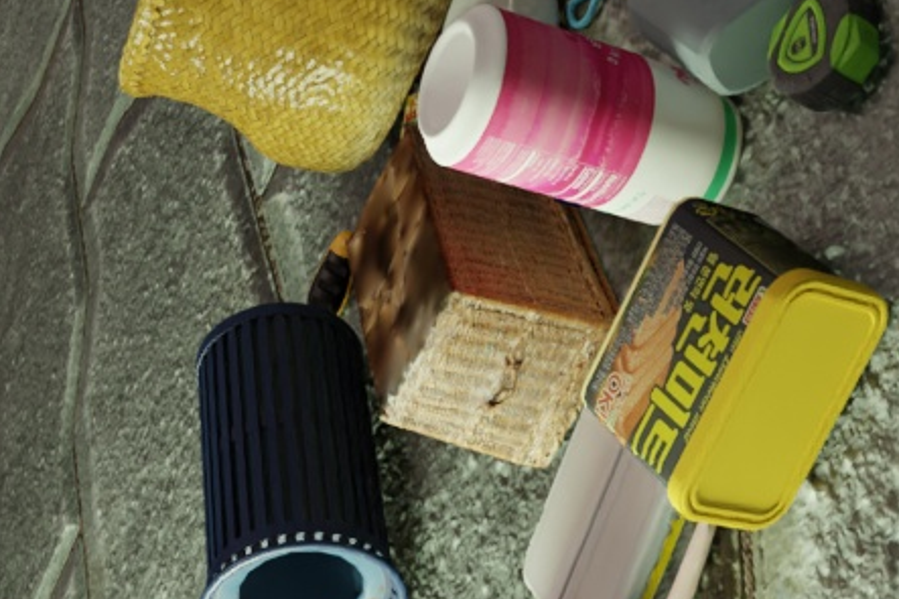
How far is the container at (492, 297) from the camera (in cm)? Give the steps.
Edges: (334, 244), (590, 373)
Real size ≈ 17.7 cm
Apparent size = sqrt((590 - 334)^2 + (373 - 244)^2) = 287 px
Focal length ≈ 1860 px
Distance = focal length * real size / apparent size = 1860 * 17.7 / 287 = 114.7 cm
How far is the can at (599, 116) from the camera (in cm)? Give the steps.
Edges: (421, 73), (736, 167)
Real size ≈ 17.9 cm
Apparent size = sqrt((736 - 421)^2 + (167 - 73)^2) = 329 px
Distance = focal length * real size / apparent size = 1860 * 17.9 / 329 = 101.2 cm
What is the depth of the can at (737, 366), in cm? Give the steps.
Edges: (810, 255), (672, 506)
Real size ≈ 13.9 cm
Apparent size = sqrt((810 - 672)^2 + (506 - 255)^2) = 286 px
Distance = focal length * real size / apparent size = 1860 * 13.9 / 286 = 90.4 cm
